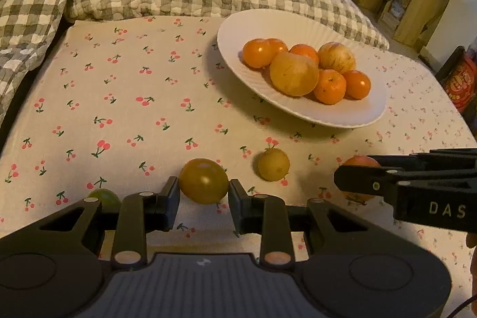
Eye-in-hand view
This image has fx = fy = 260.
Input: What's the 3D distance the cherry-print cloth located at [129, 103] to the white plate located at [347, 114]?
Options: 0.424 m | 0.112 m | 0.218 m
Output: 0.218 m
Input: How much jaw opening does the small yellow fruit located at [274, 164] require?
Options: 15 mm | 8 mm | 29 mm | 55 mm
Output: 29 mm
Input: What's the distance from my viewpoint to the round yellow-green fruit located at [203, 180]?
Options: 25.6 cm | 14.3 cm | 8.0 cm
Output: 14.3 cm
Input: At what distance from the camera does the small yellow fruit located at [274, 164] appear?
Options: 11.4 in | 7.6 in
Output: 7.6 in
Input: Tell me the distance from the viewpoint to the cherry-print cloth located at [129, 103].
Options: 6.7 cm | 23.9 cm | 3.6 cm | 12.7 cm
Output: 23.9 cm
